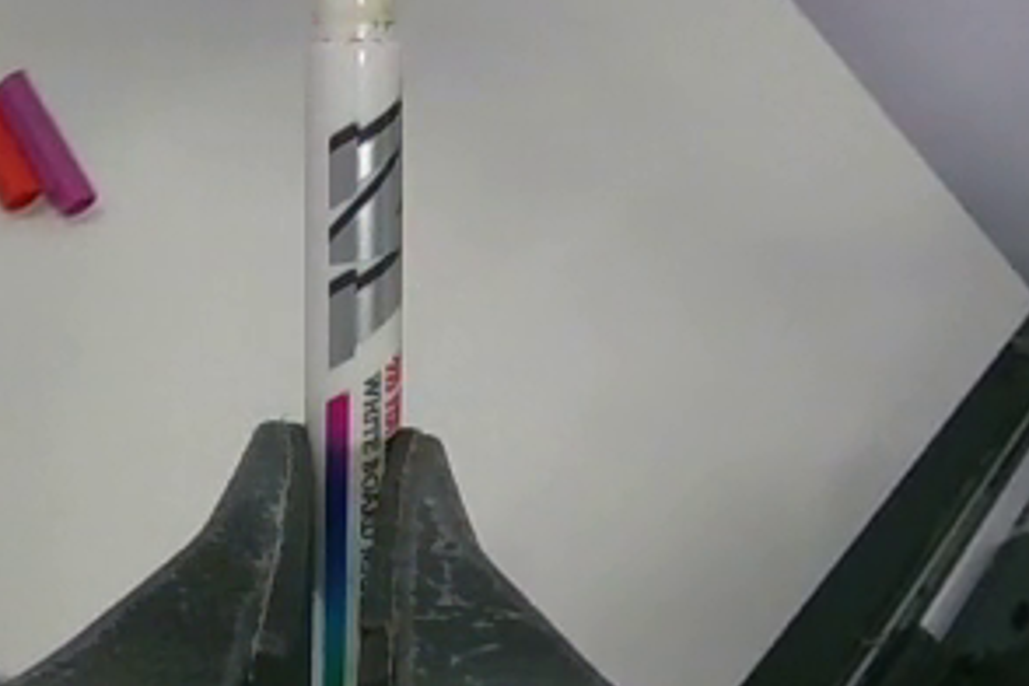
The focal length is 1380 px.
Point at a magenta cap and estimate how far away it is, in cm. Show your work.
Position in the image: (15, 96)
Endpoints: (4, 78), (81, 212)
Apparent size = sqrt((81 - 4)^2 + (212 - 78)^2) = 155 px
Physical size: about 4.2 cm
Depth = focal length * physical size / apparent size = 1380 * 4.2 / 155 = 37.4 cm
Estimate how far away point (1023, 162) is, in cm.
65.2
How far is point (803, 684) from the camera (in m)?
0.424
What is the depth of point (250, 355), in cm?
37.1
